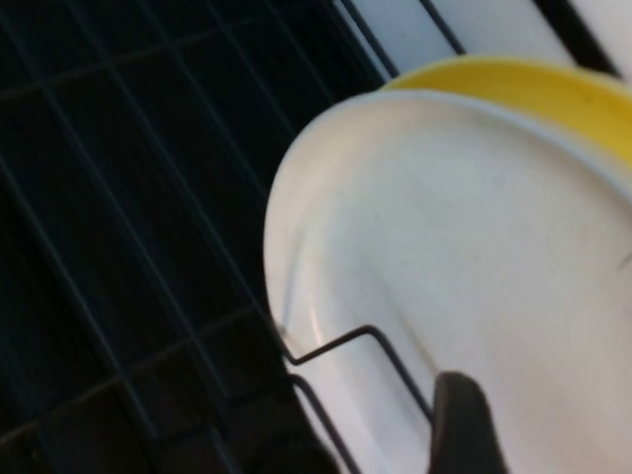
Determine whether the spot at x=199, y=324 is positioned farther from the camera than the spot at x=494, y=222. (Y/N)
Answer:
Y
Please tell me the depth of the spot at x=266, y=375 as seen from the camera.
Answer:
30.6 cm
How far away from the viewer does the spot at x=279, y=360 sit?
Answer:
31.0 cm
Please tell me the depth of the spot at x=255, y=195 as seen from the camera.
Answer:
33.0 cm
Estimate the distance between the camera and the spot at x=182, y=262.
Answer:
31.4 cm
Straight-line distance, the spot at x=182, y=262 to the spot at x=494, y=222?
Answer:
15.8 cm
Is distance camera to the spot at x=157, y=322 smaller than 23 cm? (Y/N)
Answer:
N
